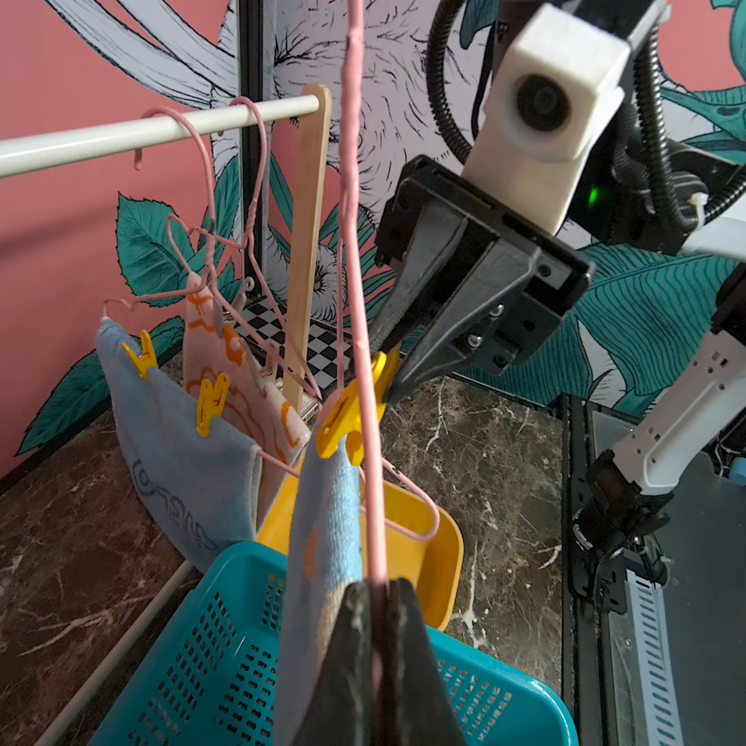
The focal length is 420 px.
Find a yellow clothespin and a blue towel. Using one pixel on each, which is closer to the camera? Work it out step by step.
Yellow clothespin: pixel (212, 395), depth ≈ 36.9 cm
Blue towel: pixel (196, 477), depth ≈ 40.7 cm
Compare the depths: 36.9 < 40.7
Closer to the camera: yellow clothespin
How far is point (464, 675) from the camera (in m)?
0.393
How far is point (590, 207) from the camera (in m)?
0.255
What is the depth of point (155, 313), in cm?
75.0
